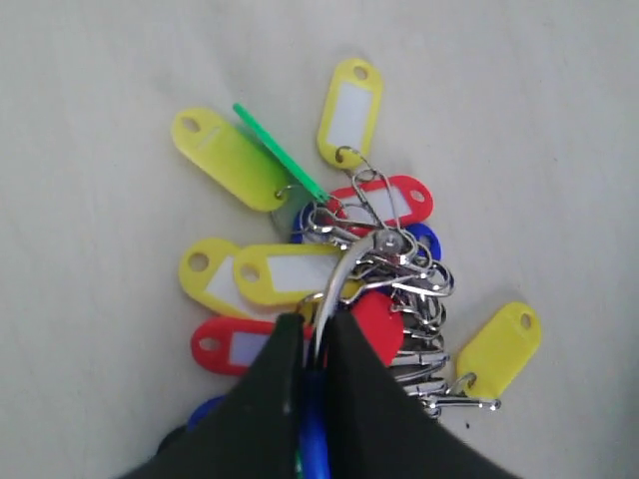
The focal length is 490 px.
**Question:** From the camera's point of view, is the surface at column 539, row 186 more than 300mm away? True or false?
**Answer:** false

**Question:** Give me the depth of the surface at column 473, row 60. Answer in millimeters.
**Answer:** Depth: 227mm.

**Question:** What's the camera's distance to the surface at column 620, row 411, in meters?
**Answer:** Around 0.214m.

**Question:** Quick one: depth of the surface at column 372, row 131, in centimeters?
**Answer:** Roughly 19.6cm.

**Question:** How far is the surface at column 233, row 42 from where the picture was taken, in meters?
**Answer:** Its depth is about 0.187m.

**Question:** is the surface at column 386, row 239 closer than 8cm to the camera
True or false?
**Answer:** false

